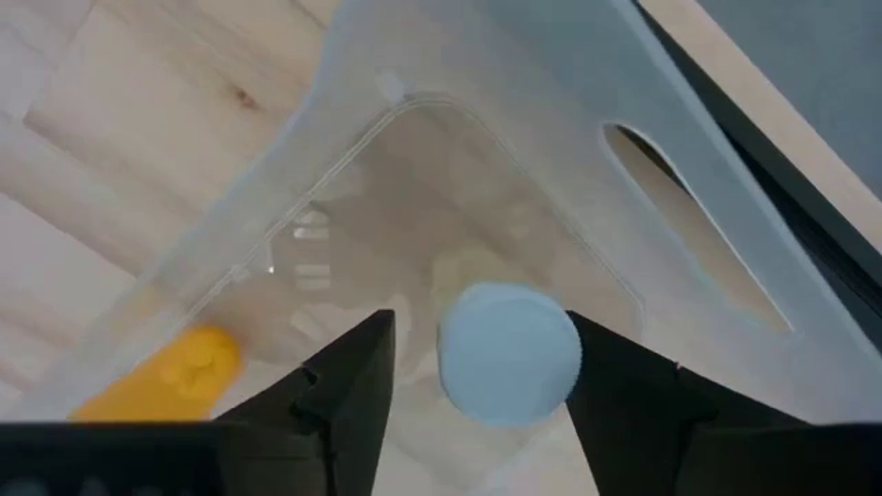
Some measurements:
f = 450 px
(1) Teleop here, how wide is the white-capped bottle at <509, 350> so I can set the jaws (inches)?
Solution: about 1.0 in
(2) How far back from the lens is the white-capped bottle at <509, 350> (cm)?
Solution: about 7.9 cm
